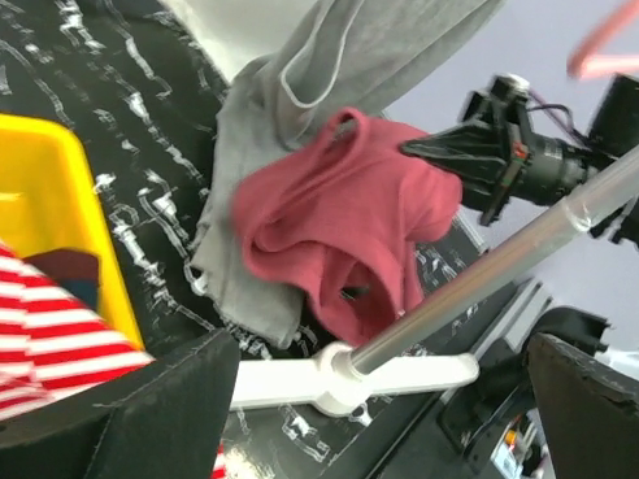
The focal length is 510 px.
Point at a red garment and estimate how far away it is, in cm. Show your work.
Pixel: (333, 218)
Edges: (277, 281), (434, 166)
Span in the image = sqrt((434 - 277)^2 + (281 - 166)^2) = 195 px
Physical span: about 15.3 cm
Depth = focal length * physical span / span in the image = 510 * 15.3 / 195 = 40.0 cm
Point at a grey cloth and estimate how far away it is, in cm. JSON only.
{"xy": [377, 34], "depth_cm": 40.2}
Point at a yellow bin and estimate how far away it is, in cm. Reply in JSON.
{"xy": [35, 200], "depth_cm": 33.7}
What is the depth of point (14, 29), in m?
0.410
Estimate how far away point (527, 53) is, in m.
0.733
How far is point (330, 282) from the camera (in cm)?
42.5
